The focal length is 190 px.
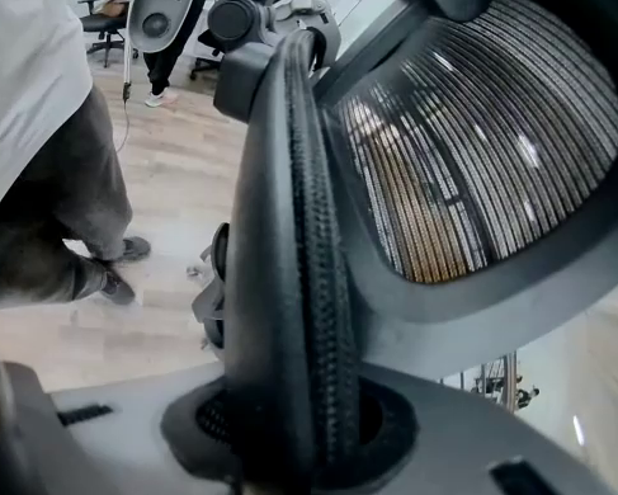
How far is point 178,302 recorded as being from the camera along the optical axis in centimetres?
81.1

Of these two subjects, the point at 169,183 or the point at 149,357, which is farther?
the point at 169,183

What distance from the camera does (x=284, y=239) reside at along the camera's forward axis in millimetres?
109

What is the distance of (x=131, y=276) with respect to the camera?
0.714m

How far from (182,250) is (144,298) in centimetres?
31.8

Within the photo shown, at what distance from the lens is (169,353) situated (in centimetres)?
69.4

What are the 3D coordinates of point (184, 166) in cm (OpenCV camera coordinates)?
(-80.4, -54.0, 107.0)

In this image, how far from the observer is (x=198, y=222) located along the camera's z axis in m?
1.013

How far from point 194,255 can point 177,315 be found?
330 mm

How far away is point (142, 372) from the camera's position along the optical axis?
1.923 ft

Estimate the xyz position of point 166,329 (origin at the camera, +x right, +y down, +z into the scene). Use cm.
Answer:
(-67.9, 38.6, 73.1)

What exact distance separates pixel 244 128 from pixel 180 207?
98.1 cm

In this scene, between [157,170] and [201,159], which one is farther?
[201,159]

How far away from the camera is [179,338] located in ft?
2.457

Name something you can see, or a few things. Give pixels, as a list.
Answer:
- mesh panel (485, 127)

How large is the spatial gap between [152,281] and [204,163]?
0.849 meters

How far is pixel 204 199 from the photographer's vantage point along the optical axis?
1083mm

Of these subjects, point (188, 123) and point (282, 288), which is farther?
point (188, 123)
